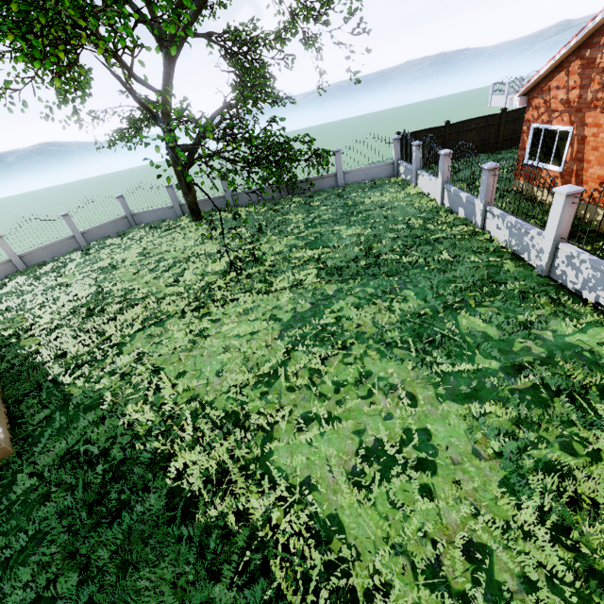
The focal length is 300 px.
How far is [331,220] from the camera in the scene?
14961 millimetres

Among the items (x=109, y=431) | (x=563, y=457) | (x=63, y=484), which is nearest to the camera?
(x=563, y=457)

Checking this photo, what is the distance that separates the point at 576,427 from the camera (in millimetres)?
5023

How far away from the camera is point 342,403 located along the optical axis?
6379 millimetres

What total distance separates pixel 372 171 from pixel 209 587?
67.3ft

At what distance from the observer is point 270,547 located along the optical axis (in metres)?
4.39

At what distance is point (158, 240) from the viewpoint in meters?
17.8

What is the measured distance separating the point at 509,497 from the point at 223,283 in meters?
10.3

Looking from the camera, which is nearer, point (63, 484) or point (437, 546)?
point (437, 546)

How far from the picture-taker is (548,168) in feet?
36.4

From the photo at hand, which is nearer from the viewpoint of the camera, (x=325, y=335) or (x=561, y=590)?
(x=561, y=590)

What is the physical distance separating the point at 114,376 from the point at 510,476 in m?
9.13

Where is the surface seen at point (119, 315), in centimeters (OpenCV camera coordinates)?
(-669, 50, 1106)

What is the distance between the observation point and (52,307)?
500 inches

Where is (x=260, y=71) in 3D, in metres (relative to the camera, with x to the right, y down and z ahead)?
(-2.58, -14.51, 18.98)

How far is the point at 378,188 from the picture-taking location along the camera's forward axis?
17.8 m

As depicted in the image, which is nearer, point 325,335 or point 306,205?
point 325,335

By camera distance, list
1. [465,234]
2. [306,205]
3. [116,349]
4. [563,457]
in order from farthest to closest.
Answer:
1. [306,205]
2. [465,234]
3. [116,349]
4. [563,457]

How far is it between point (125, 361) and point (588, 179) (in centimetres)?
1542

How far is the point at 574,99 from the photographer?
9.64 metres

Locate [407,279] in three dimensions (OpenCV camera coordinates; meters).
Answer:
(3.32, -0.70, 9.52)

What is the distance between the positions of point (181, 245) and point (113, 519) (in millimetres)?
13374

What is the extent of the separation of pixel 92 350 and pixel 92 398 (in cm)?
245
